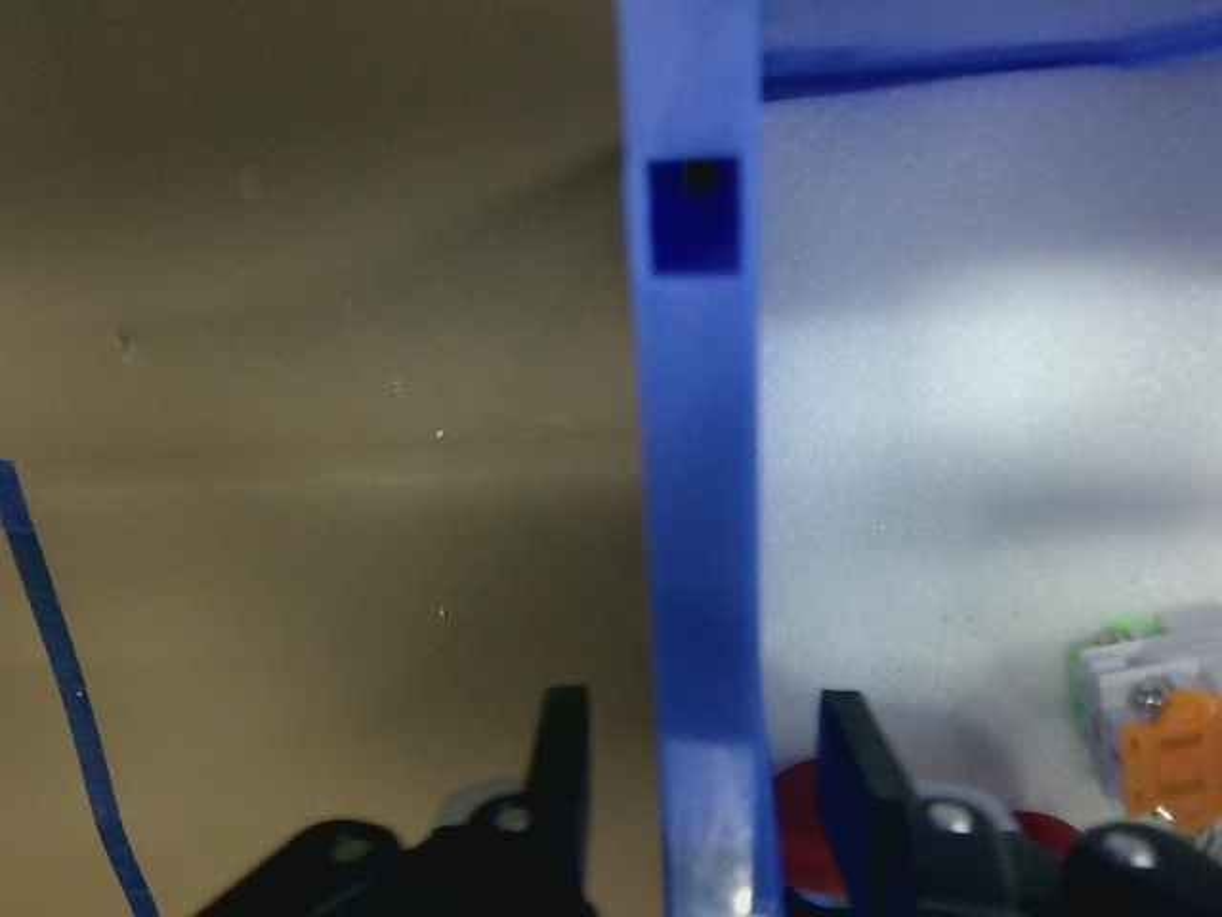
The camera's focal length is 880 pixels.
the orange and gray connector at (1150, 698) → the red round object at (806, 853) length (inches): 3.3
